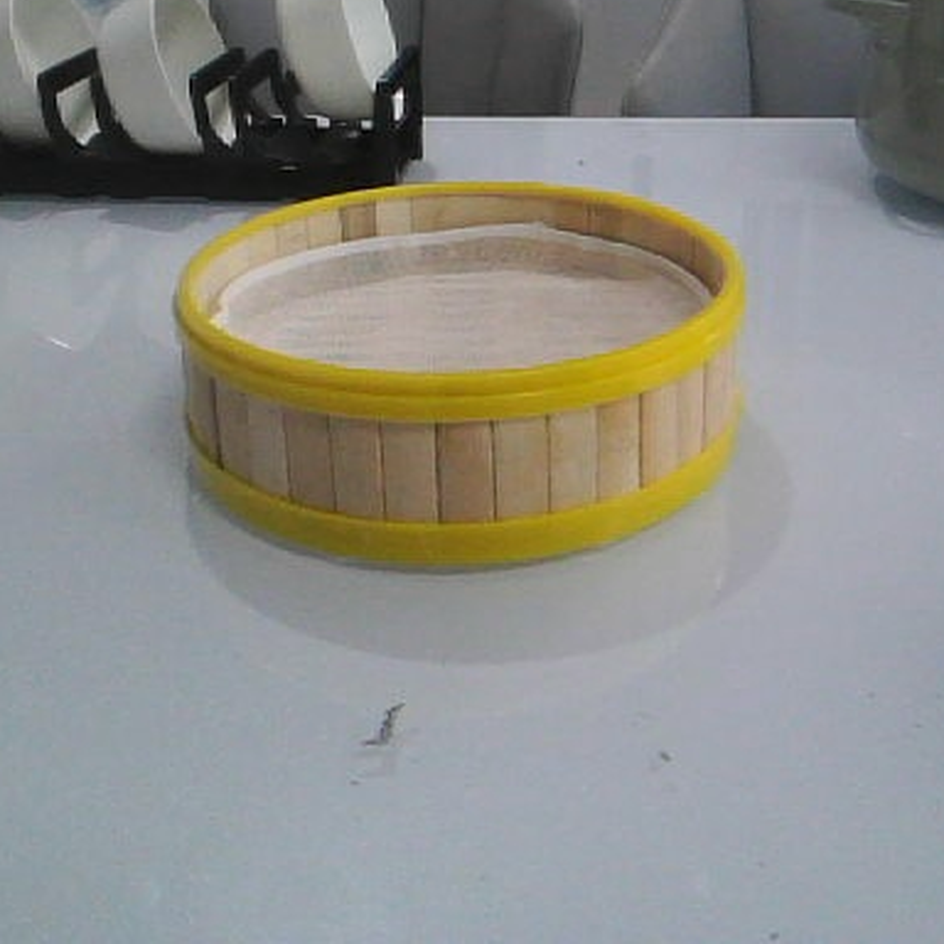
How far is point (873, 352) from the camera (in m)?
0.560
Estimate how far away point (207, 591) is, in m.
0.395
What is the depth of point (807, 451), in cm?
47.7
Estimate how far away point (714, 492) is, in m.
0.448
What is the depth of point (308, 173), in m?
0.753
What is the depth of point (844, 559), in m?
0.410
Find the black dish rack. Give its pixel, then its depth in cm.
(242, 151), 75.7 cm
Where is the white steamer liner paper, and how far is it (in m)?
(453, 298), 0.546 m
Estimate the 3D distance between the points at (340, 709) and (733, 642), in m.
0.120
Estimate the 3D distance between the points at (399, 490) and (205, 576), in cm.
7.4
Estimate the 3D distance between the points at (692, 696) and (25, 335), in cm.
39.2
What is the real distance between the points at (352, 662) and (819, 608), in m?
0.148
